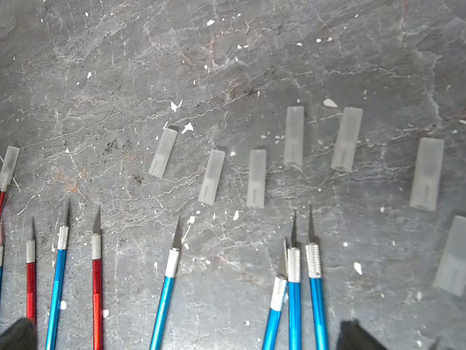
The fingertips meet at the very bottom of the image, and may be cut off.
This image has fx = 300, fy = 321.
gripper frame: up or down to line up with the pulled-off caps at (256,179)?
Down.
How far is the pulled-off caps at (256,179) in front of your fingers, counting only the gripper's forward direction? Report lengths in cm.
13.3 cm.
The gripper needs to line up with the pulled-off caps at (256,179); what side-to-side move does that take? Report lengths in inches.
Right 1.8 in.
